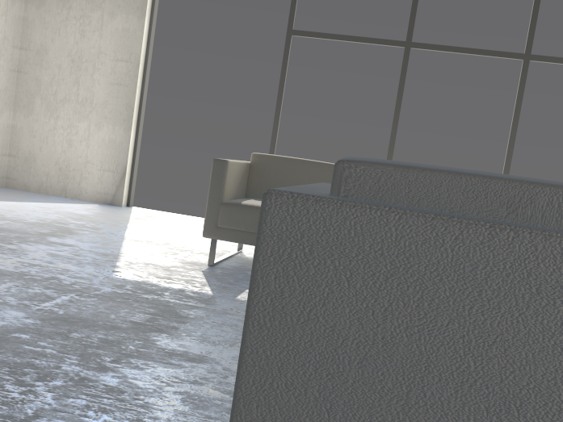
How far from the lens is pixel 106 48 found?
253 inches

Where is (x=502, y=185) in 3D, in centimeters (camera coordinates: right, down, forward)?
(31, -3, 102)

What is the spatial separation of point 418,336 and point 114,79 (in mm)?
5870

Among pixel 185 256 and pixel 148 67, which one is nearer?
pixel 185 256

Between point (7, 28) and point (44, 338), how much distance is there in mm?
4979

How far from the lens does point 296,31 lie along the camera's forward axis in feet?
20.7

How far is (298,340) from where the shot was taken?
3.30ft

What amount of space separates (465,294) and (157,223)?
4.81 m

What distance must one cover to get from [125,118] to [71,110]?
0.53 metres

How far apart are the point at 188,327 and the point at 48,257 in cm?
125

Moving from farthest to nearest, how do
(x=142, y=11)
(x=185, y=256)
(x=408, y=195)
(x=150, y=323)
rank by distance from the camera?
(x=142, y=11) → (x=185, y=256) → (x=150, y=323) → (x=408, y=195)

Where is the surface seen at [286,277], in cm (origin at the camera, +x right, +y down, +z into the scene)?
(1, 9, 101)

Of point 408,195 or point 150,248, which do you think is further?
point 150,248

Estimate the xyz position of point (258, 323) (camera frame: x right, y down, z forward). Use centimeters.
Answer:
(-3, 16, 101)

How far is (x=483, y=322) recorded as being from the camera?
3.18 feet

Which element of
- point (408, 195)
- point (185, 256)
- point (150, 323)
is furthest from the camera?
point (185, 256)

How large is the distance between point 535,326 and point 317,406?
1.02ft

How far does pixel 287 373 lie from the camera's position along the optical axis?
3.32ft

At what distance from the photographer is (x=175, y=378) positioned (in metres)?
1.95

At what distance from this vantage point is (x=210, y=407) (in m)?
1.77

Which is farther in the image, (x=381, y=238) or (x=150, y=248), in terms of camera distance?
(x=150, y=248)

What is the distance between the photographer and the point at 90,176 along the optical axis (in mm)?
6514

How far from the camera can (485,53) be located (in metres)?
6.09
